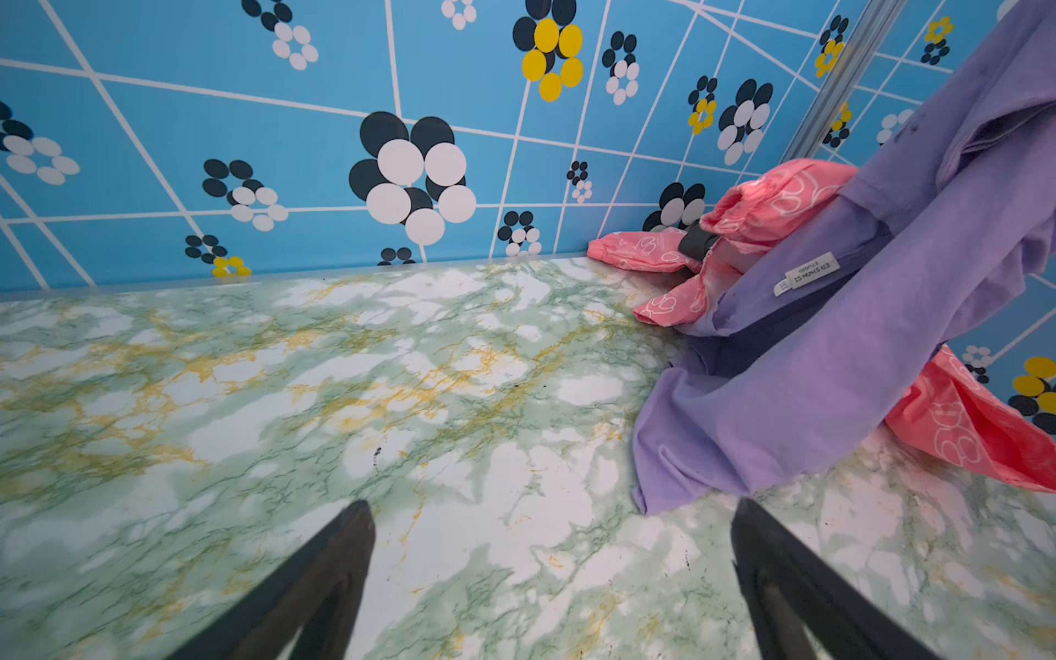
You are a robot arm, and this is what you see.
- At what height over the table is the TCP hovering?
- 24 cm
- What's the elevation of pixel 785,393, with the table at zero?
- 14 cm
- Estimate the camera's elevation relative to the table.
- 33 cm
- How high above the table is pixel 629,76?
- 25 cm
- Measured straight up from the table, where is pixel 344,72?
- 21 cm
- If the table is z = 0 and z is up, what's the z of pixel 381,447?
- 0 cm
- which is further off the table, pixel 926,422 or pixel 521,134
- Pixel 521,134
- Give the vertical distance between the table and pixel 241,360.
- 0 cm
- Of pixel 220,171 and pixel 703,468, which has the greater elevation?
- Pixel 220,171
